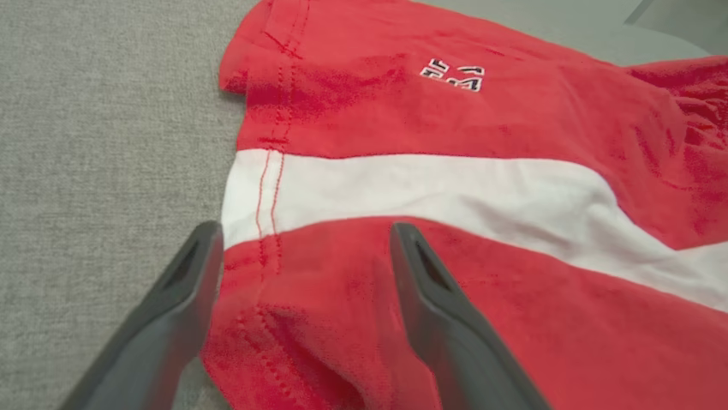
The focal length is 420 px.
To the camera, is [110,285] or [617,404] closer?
[110,285]

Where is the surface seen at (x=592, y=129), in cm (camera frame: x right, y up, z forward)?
(9.2, 3.1, 18.7)

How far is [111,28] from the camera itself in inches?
6.61

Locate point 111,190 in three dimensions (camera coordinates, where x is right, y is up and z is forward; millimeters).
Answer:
(-78, 5, 119)

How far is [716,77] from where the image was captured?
10.52 inches

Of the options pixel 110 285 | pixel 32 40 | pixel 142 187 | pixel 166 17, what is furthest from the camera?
pixel 166 17

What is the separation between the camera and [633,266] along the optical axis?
16.3 cm

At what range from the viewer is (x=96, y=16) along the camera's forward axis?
0.558ft

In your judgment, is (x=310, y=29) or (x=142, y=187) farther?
(x=310, y=29)

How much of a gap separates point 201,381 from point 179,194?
0.059 m

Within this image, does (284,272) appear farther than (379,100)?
No

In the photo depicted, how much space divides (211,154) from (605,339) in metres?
0.148

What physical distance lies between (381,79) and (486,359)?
0.399 feet

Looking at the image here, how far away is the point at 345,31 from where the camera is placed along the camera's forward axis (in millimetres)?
214

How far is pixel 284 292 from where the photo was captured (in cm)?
10.0

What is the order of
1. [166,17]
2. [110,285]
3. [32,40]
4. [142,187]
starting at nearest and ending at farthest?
[110,285] < [142,187] < [32,40] < [166,17]

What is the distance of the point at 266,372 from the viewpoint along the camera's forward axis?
99 mm

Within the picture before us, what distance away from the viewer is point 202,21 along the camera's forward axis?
0.195 meters

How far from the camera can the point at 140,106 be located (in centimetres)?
14.4

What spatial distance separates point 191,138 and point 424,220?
0.281 feet

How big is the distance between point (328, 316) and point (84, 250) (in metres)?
0.071

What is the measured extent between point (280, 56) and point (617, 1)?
0.805 metres

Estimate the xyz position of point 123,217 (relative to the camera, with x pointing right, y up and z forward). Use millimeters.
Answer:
(-72, -4, 116)
